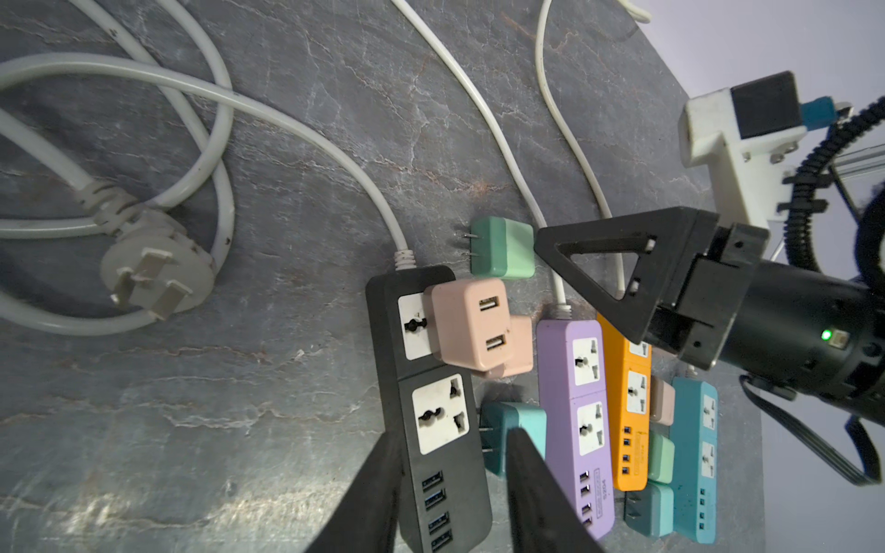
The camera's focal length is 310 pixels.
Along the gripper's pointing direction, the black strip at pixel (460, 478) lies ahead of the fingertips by 5.2 centimeters.
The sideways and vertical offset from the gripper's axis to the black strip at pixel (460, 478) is 0.9 centimeters to the right and 9.7 centimeters down.
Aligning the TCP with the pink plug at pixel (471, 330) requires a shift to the right.
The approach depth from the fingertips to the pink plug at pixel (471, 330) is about 5.7 centimeters.
